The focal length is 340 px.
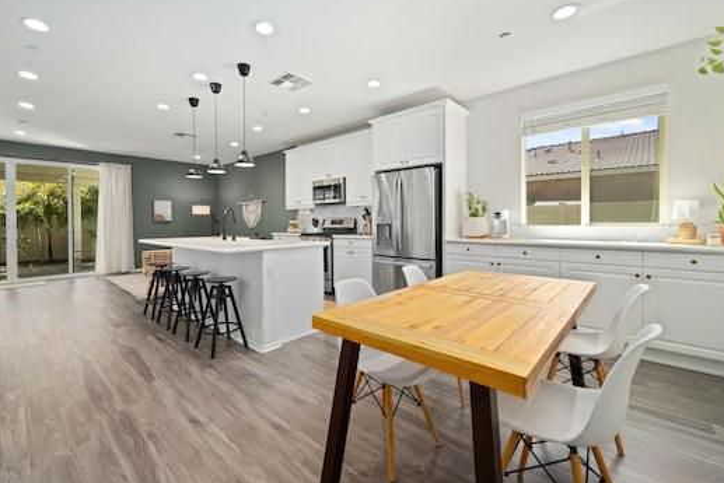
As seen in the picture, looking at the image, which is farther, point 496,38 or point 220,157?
point 220,157

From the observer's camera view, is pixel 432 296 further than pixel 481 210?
No

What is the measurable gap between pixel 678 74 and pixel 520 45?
4.77 ft

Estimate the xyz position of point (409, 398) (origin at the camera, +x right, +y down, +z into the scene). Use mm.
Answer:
(300, 1044, 2334)

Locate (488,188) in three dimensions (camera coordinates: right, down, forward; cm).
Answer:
(153, -67, 438)

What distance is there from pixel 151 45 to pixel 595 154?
4431 millimetres

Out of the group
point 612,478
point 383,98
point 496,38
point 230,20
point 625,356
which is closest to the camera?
point 625,356

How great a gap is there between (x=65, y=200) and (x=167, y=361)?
5984 millimetres

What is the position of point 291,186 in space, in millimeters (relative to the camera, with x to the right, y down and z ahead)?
(-1390, -1060, 6480)

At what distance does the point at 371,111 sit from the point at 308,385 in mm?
3758

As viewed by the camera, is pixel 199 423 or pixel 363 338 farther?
pixel 199 423

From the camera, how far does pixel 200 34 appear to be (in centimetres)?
264

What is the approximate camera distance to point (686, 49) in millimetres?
3223

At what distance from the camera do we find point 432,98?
4.36 metres

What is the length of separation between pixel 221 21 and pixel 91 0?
850mm

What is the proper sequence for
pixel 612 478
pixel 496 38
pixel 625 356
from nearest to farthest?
pixel 625 356 < pixel 612 478 < pixel 496 38

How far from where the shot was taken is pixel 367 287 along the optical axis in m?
2.08

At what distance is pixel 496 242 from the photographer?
3673 millimetres

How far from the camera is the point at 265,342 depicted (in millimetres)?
3104

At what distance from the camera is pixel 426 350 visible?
1.14 metres

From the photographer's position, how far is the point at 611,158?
3703 mm

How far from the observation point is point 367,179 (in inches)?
205

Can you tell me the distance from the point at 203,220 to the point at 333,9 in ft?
24.4
